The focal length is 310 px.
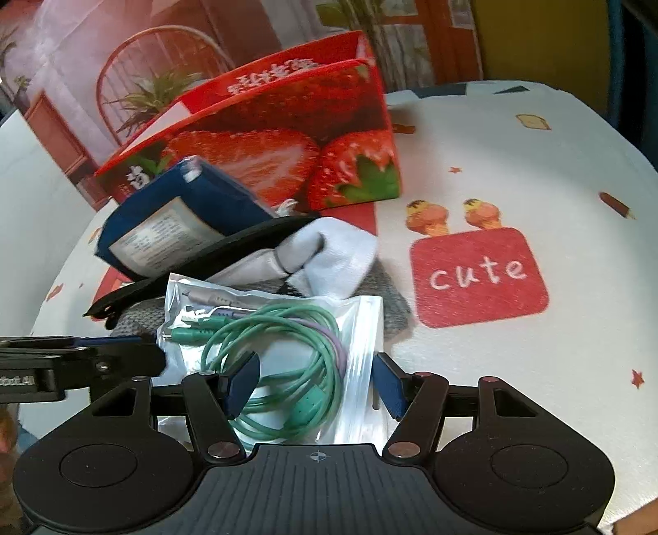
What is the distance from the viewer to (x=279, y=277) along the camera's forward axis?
8.52 inches

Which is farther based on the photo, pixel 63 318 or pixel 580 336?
pixel 63 318

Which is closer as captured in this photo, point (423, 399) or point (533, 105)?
point (423, 399)

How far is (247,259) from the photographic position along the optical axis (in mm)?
219

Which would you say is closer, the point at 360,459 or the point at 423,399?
the point at 360,459

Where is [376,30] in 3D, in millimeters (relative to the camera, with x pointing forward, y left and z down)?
(457, -120, -519)

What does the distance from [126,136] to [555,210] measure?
965 millimetres

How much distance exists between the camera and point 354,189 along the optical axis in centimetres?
26.8

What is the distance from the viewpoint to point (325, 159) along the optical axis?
0.804 feet

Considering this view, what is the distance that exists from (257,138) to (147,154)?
0.117 m

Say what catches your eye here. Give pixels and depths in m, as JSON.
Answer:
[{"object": "white cartoon cloth", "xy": [513, 164], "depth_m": 0.251}, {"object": "red strawberry box", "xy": [287, 144], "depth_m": 0.237}]

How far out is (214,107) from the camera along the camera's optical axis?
211mm

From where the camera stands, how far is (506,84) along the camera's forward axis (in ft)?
1.270

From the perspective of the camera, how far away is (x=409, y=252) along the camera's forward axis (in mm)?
229

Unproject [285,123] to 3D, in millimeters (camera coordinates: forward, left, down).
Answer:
(220, 25, -129)

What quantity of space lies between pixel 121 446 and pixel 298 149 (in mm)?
242

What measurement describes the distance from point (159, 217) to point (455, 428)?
24.0cm

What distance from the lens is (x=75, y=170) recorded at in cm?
76.8
